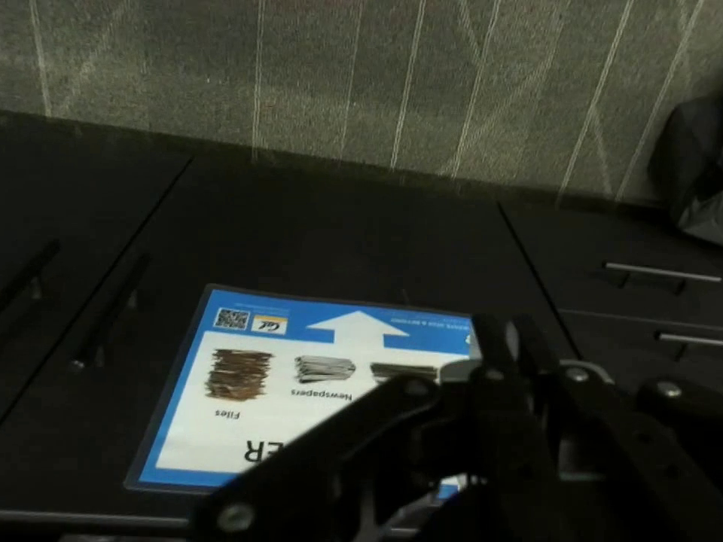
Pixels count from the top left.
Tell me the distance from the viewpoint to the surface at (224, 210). About 27.1 inches.
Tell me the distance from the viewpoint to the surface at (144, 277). About 21.4 inches.
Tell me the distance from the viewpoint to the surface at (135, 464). About 14.4 inches.
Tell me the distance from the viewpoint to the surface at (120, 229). About 24.2 inches.
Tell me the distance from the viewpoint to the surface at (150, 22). About 31.6 inches.
